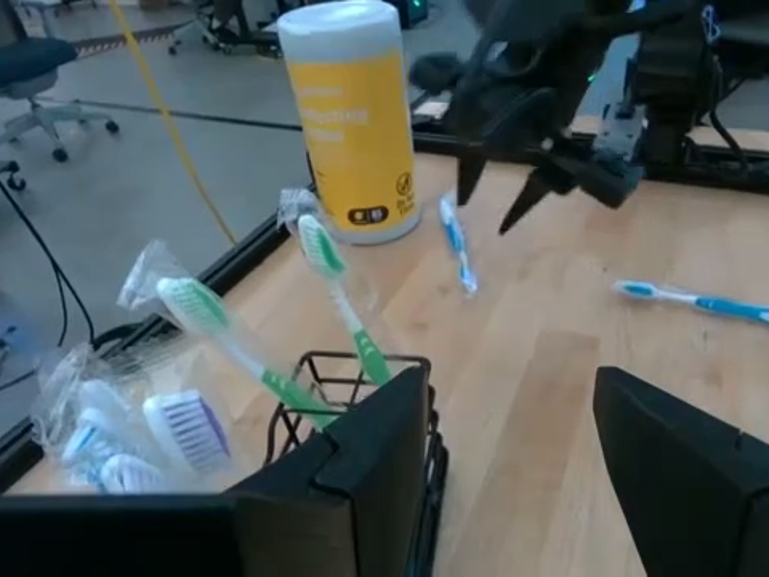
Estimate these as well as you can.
axial distance tip to the plastic-wrapped toothbrush at (462, 257)	39.6cm
the plastic-wrapped toothbrush at (462, 257) side relative to gripper (left/right)	left
